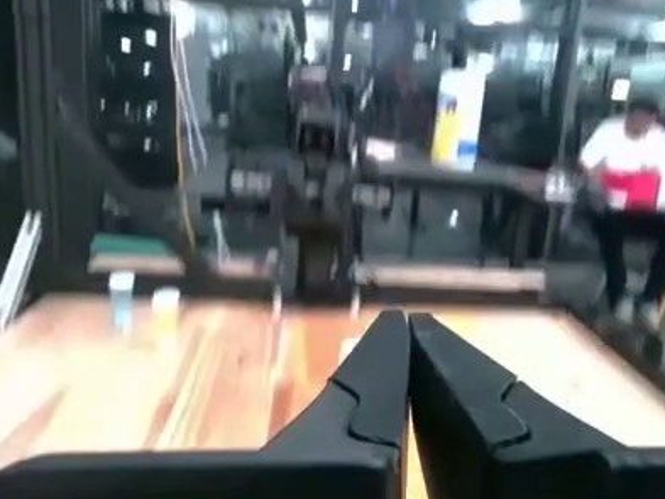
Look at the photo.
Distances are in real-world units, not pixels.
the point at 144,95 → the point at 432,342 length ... 344.9 cm.
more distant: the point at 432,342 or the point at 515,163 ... The point at 515,163.
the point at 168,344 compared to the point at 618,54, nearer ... The point at 168,344.
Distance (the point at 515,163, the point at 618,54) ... 89.6 cm.
